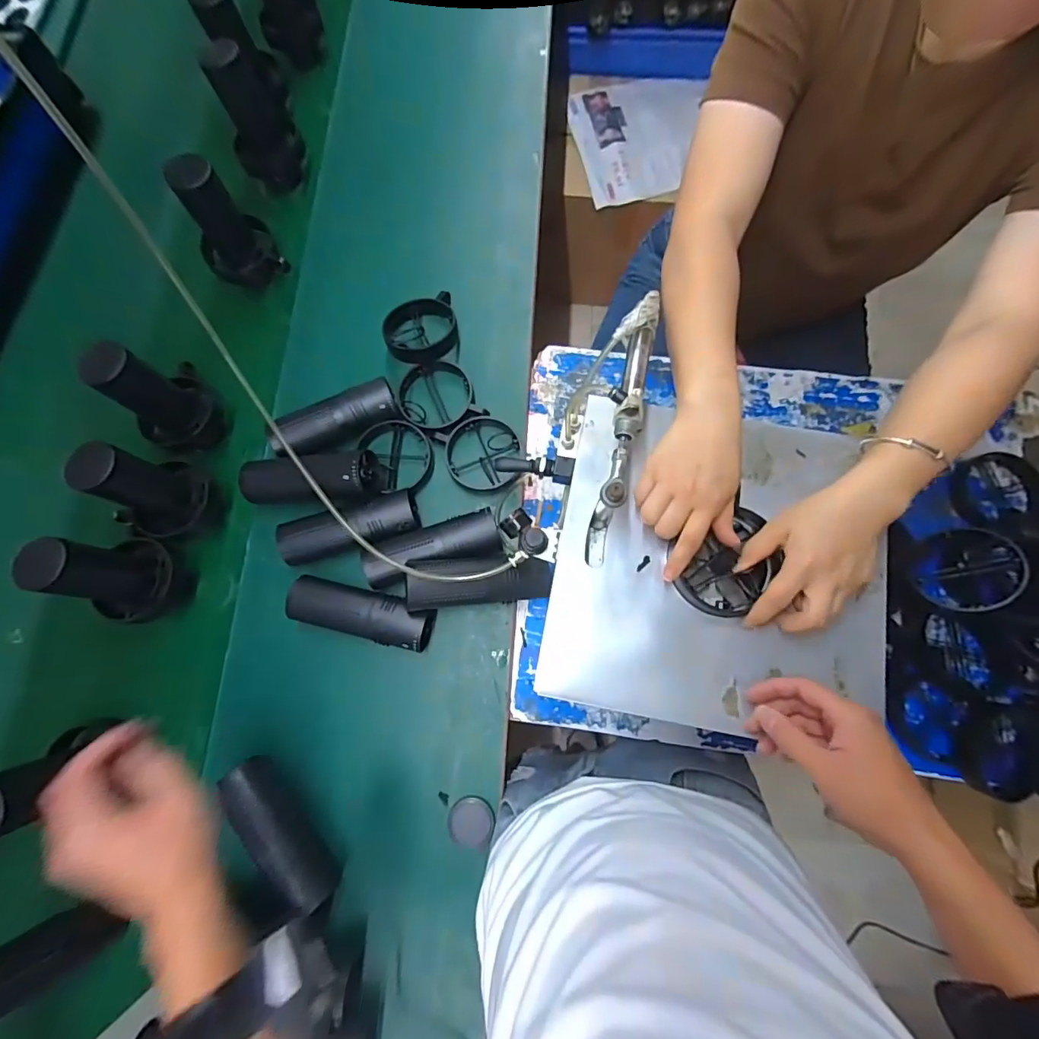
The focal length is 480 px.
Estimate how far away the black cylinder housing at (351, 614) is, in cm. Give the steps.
Endpoints: (286, 595), (431, 631)
Physical span: about 17.3 cm
Span in the image = sqrt((431 - 286)^2 + (631 - 595)^2) = 149 px
Distance from the camera = focal length * physical span / span in the image = 480 * 17.3 / 149 = 55.7 cm
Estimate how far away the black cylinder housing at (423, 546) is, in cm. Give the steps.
Endpoints: (363, 570), (497, 527)
Physical span: about 17.0 cm
Span in the image = sqrt((497 - 363)^2 + (570 - 527)^2) = 141 px
Distance from the camera = focal length * physical span / span in the image = 480 * 17.0 / 141 = 57.9 cm
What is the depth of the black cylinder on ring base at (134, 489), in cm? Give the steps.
Endpoints: (64, 470), (222, 516)
Physical span: about 18.4 cm
Span in the image = sqrt((222 - 64)^2 + (516 - 470)^2) = 165 px
Distance from the camera = focal length * physical span / span in the image = 480 * 18.4 / 165 = 53.5 cm
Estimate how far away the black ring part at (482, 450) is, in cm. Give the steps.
Endpoints: (482, 416), (482, 494)
Physical span: about 10.1 cm
Span in the image = 494 - 416 = 78 px
Distance from the camera = focal length * physical span / span in the image = 480 * 10.1 / 78 = 62.2 cm
